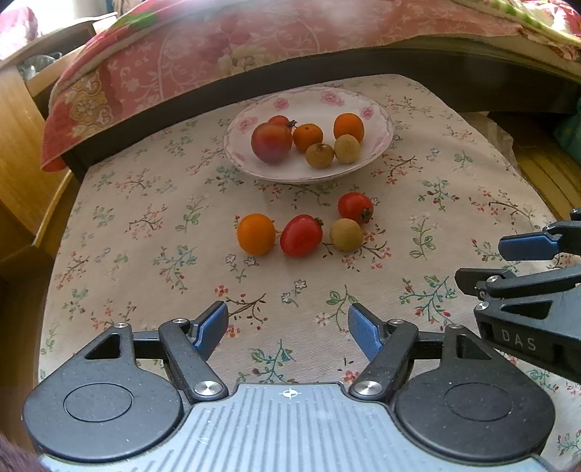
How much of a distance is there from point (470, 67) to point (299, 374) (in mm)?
621

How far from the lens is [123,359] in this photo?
6.1 cm

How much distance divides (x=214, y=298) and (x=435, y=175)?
0.793 ft

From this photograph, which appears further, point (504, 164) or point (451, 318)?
point (504, 164)

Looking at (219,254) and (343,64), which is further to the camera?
(343,64)

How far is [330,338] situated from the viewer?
0.181 m

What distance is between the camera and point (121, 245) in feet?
0.839

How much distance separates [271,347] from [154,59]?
0.414m

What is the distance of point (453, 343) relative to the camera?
0.243 ft

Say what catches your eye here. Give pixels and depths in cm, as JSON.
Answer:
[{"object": "white floral plate", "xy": [378, 145], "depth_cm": 24.6}, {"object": "pink quilt", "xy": [203, 62], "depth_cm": 31.8}, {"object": "flower-print cushion", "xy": [145, 225], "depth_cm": 26.3}, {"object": "large red tomato", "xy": [271, 142], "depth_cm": 25.6}, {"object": "tan longan", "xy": [346, 234], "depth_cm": 20.5}]

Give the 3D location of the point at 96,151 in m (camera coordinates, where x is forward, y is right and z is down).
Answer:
(0.356, -0.328, -0.159)

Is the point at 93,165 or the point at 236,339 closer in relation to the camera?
the point at 236,339

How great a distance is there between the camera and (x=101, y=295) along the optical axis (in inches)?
8.79

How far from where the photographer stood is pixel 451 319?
0.171 meters

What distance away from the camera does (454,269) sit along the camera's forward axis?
19.1 cm

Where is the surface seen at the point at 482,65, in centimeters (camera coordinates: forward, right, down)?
(37.4, 41.5, -38.6)

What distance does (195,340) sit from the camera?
10.1 cm

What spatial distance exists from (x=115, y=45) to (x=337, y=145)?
0.365 meters
